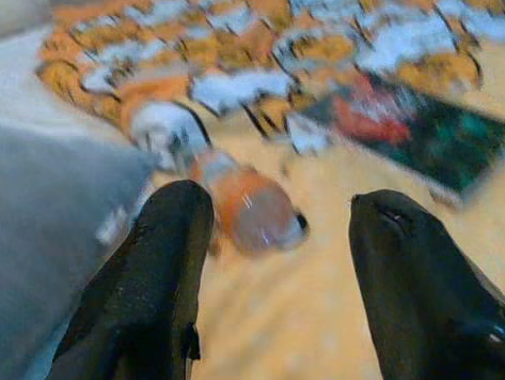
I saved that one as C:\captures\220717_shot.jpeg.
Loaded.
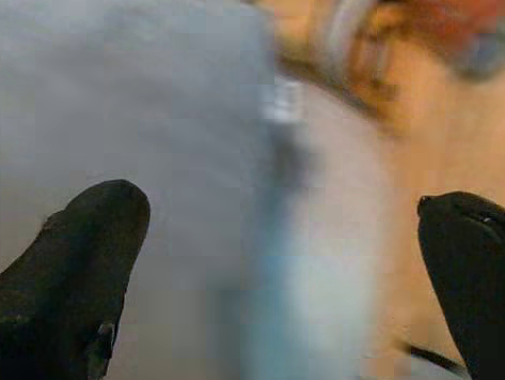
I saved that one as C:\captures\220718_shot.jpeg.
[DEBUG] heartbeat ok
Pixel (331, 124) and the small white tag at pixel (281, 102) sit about 9.1 cm from each other.
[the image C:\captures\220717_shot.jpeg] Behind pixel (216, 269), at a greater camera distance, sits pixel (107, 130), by 27.3 cm.
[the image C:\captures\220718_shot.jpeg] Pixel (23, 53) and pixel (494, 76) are 28.9 cm apart.
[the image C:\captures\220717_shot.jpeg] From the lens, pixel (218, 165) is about 38.1 cm away.
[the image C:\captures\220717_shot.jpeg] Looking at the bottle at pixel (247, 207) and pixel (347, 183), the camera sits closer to the bottle at pixel (247, 207).
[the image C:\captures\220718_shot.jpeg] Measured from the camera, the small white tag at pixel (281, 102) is 26.0 cm away.
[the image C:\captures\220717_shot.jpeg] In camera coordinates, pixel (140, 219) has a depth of 8.3 cm.
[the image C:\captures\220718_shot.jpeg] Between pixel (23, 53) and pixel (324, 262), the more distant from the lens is pixel (324, 262).
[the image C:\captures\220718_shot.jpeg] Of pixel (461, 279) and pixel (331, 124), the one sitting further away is pixel (331, 124).
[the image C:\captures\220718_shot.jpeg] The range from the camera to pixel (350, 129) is 33.2 cm.
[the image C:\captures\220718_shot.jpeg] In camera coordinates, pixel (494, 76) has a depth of 29.6 cm.
